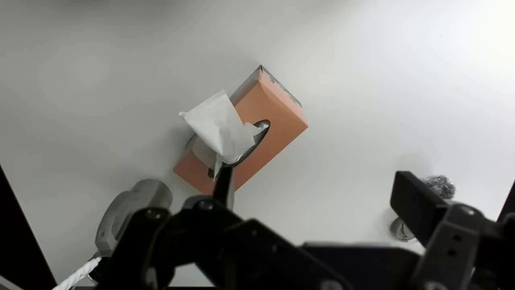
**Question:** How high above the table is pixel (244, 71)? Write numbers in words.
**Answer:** Zero centimetres.

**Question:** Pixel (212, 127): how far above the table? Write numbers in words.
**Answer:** Nineteen centimetres.

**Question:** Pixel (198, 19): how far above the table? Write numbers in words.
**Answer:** Zero centimetres.

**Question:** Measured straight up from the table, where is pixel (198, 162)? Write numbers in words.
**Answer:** Twelve centimetres.

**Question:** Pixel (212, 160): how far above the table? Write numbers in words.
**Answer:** Thirteen centimetres.

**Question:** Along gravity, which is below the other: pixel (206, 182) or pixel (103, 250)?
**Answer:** Pixel (206, 182).

